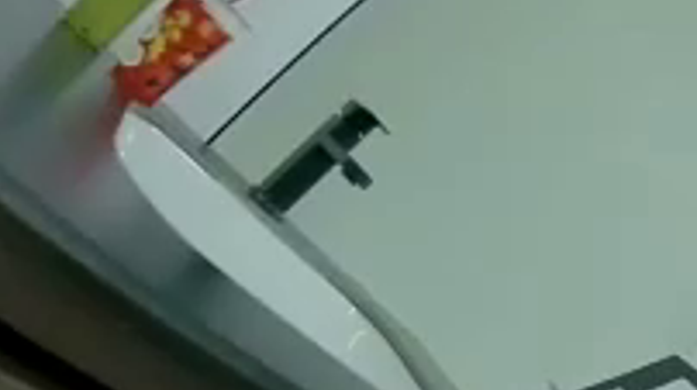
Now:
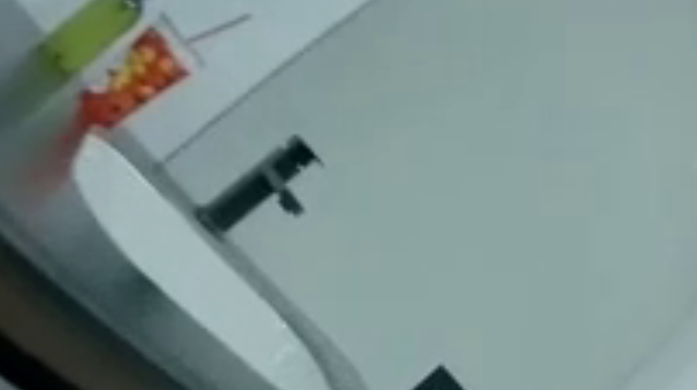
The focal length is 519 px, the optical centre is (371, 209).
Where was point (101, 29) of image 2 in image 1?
out of view
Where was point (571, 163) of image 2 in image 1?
[640, 114]
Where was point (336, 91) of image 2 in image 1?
[391, 50]
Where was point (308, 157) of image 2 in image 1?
[369, 122]
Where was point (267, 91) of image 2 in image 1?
[317, 53]
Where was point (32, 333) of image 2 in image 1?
[70, 343]
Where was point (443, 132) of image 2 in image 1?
[505, 89]
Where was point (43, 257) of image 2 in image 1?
[73, 243]
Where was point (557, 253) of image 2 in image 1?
[630, 211]
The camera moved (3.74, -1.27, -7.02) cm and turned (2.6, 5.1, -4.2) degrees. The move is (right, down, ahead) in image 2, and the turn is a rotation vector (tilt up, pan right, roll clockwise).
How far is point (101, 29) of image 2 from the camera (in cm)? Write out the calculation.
Match in image 1: out of view, so can't triangulate
Estimated depth ≈ 55.5 cm
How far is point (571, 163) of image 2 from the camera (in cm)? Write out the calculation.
Match in image 1: (640, 114)
Lens distortion: too large to triangulate
Estimated depth ≈ 130.9 cm
